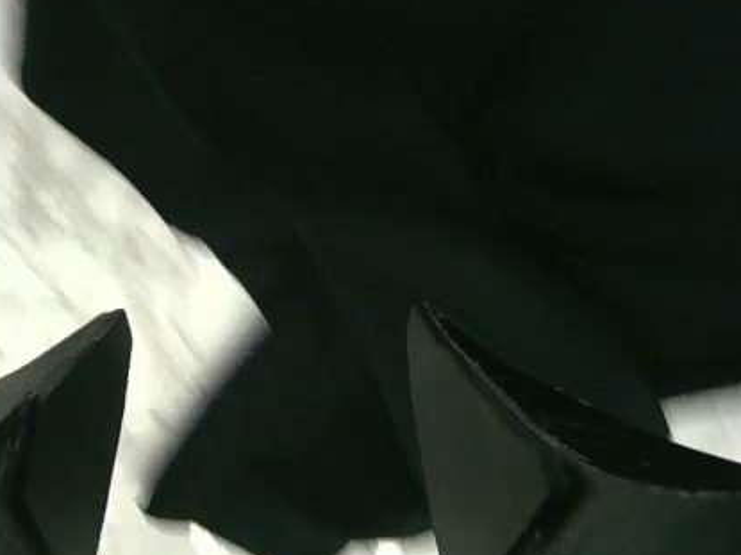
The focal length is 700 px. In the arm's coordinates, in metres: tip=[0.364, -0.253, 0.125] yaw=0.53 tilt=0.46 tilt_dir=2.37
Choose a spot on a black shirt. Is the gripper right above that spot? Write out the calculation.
Black shirt: at (443, 77)
Spot straight below the gripper: (305, 178)
Gap right in the image ≈ 0.043 m
Gap up in the image ≈ 0.032 m
Image right, in the arm's axes = (cos(yaw), sin(yaw)) = (cos(0.53), sin(0.53)) = (0.863, 0.506)
Image up, in the arm's axes = (-sin(yaw), cos(yaw)) = (-0.506, 0.863)
Move = gap right × image right + gap up × image up = 0.043 × (0.863, 0.506) + 0.032 × (-0.506, 0.863) = (0.021, 0.049) m
New position = tip + move = (0.364, -0.253) + (0.021, 0.049) = (0.385, -0.204) m
Length of the move = √(0.021² + 0.049²) = 0.053 m
Lined up (within 0.02 m)? 0.053 ≥ 0.02, so no
